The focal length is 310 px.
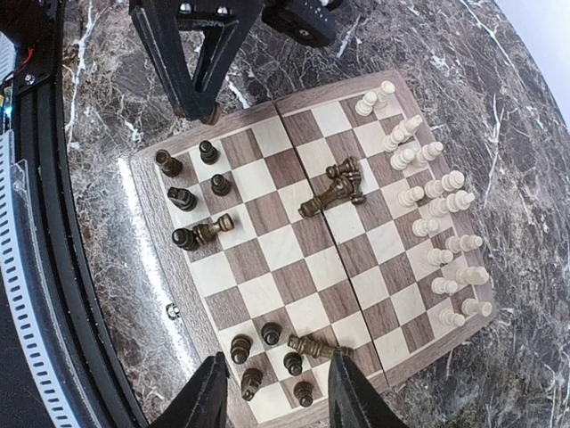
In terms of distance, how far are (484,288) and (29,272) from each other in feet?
1.57

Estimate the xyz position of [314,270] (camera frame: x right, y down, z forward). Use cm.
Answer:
(3.2, 4.6, 25.0)

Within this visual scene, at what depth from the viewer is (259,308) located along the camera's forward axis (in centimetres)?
24.3

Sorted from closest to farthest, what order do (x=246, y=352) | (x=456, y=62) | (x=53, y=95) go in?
(x=246, y=352) → (x=53, y=95) → (x=456, y=62)

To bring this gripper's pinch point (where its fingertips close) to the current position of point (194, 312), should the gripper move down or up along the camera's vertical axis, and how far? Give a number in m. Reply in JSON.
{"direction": "down", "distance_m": 0.030}

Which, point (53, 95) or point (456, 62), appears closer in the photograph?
point (53, 95)

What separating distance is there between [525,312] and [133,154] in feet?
1.62

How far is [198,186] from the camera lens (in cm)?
25.4

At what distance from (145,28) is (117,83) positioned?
0.18 meters

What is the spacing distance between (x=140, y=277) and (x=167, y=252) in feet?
0.16

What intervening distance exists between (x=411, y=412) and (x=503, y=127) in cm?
36.8

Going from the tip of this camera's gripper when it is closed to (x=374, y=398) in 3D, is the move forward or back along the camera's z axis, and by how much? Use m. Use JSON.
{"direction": "back", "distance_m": 0.027}

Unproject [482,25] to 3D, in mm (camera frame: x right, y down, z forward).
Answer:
(328, -302, 346)

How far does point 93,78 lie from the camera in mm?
290

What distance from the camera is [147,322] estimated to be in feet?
0.85

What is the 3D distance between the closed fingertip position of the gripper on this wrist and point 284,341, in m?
0.16

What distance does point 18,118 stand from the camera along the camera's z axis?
0.901 ft

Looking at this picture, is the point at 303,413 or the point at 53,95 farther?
the point at 53,95

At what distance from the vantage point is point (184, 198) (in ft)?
0.72

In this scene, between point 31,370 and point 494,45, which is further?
point 494,45

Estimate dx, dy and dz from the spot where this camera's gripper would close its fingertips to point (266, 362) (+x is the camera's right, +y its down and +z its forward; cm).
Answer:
(-0.9, 7.2, 14.3)

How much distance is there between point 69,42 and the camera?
0.30m

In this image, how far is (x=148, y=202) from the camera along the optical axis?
25.0 centimetres

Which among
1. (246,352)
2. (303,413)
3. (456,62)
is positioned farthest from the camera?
(456,62)

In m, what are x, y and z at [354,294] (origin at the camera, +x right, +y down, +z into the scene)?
(0.067, 0.068, 0.249)

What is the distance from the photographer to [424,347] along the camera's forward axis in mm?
246

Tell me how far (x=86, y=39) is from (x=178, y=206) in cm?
28.5
